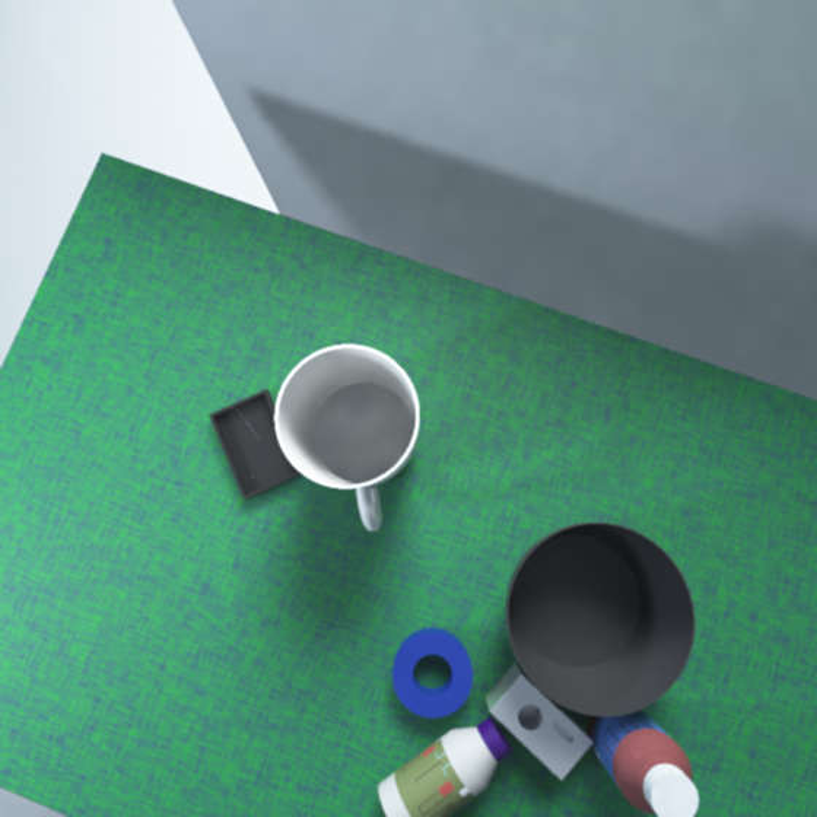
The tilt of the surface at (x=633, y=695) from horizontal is 82°.
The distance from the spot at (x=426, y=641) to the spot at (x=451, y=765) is 8.8 cm.
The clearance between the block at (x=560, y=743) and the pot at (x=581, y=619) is 1.0 cm.
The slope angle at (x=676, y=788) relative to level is 0°.
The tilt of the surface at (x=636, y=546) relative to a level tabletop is 80°.
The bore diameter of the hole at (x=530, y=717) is 1.9 cm.
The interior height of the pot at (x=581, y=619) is 7.0 cm.
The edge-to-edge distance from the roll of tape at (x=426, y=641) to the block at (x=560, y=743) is 1.7 cm.
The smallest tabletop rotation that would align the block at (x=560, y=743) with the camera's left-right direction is 42°.
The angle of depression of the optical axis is 82°.
